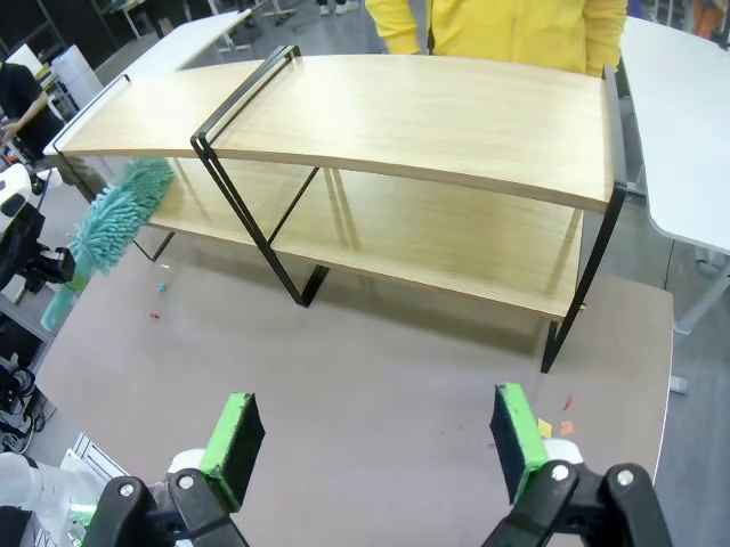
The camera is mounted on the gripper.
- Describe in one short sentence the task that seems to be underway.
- A robot seems to be cleaning a shelf and table with a duster.
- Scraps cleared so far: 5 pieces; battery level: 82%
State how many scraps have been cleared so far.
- 5 pieces
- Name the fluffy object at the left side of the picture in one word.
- Duster
- Does the rack seen at (434,127) sit beyond the 200 millimetres mark from the camera?
- Yes.
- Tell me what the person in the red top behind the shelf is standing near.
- The top is yellow, not red; they're near the shelf.
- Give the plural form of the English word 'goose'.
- Geese
- Find the distance between the spot at (572,101) and the camera. Use mm. A rough figure will do. Spell it out.
- Three hundred forty-two millimetres.
- How much larger is the depth of the spot at (285,239) than that of the spot at (557,89)? Use mm. A rough figure will do. Spell it out.
- Two hundred eight millimetres.
